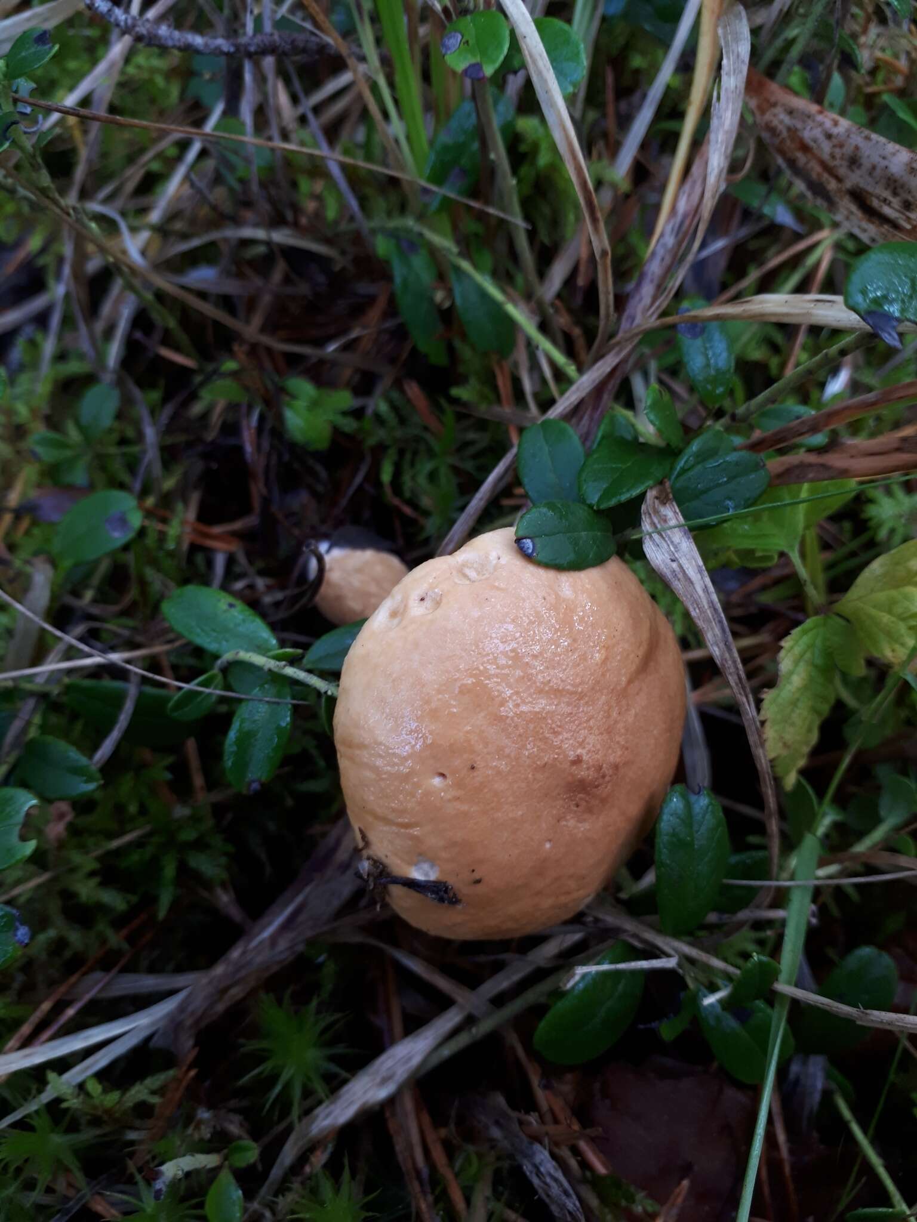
[request] What's the actual width across the tan mushroom cap at (506, 734)? Answer in centimetres. A rough figure will do. Say it as you would aloud.
[reply] five centimetres
[request] Who's farther from the camera here, the tan mushroom cap at (506, 734) or the dried grass blade at (714, 633)?
[reply] the dried grass blade
[request] Can you tell how far the serrated green leaf at (803, 691) is from the camera? Answer in centimetres. A rough figure will do. Say it as you would aloud.
[reply] seventeen centimetres
